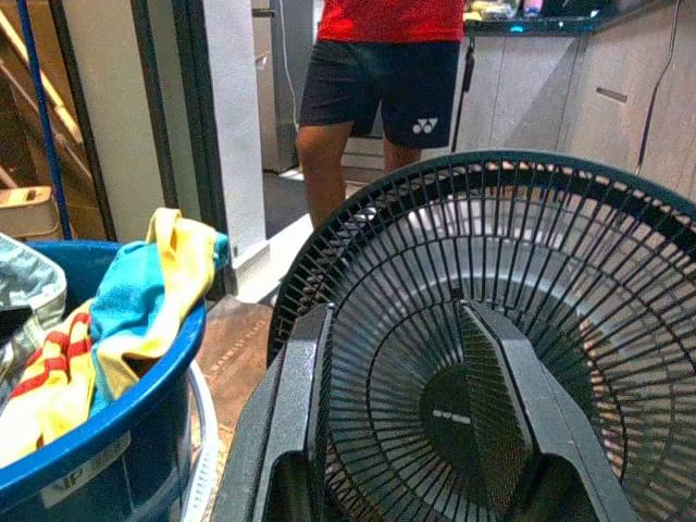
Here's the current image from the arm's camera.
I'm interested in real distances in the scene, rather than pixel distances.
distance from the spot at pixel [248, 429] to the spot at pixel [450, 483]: 27.5 cm
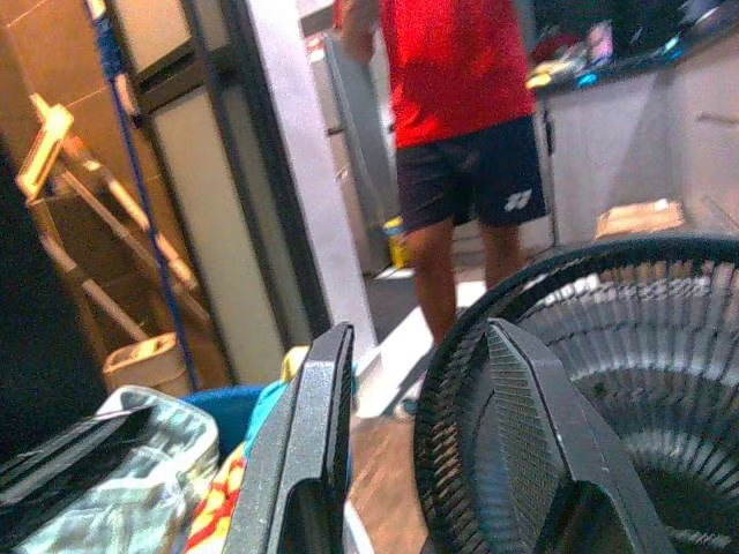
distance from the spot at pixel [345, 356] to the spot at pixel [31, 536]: 37.2 cm
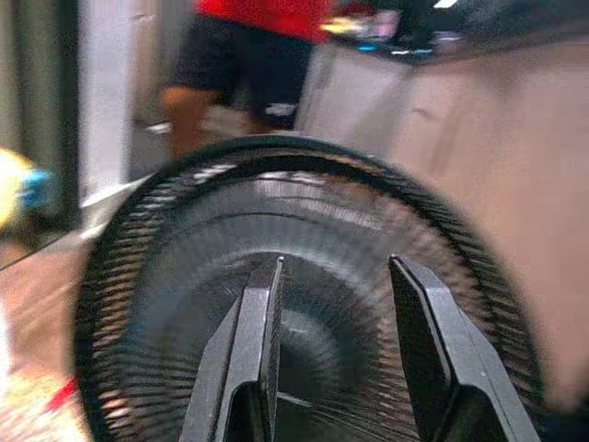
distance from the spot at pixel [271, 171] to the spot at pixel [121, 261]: 13.3 cm
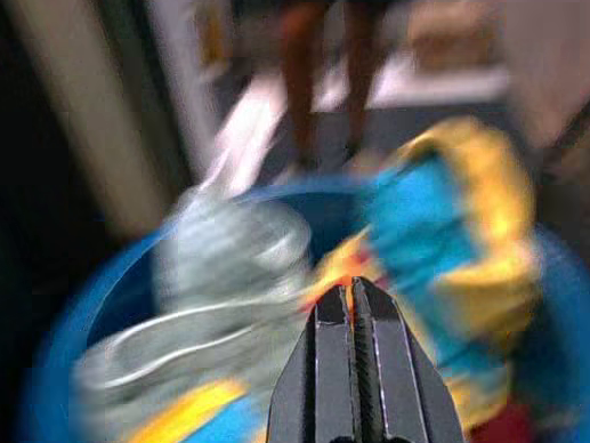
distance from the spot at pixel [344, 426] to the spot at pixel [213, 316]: 21.0 cm
